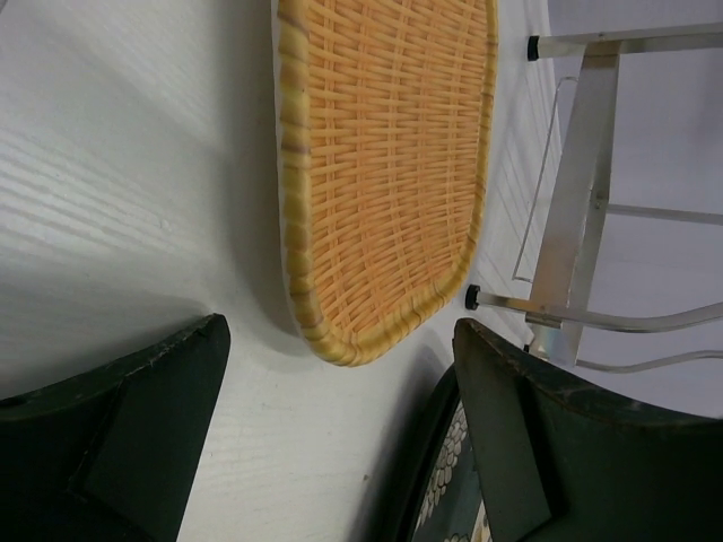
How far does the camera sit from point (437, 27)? 0.233 meters
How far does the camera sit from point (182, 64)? 0.126 meters
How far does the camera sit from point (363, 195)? 0.196 meters
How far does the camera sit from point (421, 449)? 0.284 meters
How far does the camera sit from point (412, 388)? 0.320 meters
